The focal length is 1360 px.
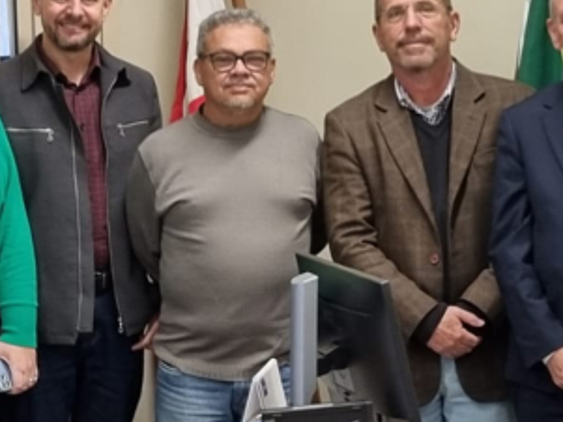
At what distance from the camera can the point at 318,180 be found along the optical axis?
3584mm

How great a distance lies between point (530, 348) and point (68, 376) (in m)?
1.28

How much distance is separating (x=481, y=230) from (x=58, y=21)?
125 cm

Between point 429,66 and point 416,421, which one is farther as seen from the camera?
point 429,66

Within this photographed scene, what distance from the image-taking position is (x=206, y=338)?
11.4 feet

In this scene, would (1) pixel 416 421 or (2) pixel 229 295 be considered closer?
(1) pixel 416 421

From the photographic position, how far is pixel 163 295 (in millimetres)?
3570

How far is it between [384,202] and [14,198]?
955mm

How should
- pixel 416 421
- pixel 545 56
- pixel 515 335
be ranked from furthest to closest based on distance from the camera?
pixel 545 56, pixel 515 335, pixel 416 421

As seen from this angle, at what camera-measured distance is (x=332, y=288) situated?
2494mm

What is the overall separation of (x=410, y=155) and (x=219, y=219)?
19.9 inches

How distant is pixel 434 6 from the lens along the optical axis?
11.4 ft

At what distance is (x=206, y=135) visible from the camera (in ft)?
11.6

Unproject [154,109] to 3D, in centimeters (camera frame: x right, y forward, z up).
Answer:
(-36, 385, 29)

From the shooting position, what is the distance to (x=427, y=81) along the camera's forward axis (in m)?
3.51

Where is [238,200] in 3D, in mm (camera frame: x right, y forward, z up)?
(-110, 3454, 26)

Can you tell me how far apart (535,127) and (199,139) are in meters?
0.86

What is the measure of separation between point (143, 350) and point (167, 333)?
257 mm

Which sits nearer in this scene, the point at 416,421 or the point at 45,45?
the point at 416,421

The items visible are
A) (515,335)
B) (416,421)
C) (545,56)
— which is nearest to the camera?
(416,421)

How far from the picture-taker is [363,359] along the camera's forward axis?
239cm

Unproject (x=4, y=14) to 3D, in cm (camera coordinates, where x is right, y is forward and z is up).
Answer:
(-82, 400, 58)

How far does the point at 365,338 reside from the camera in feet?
7.73
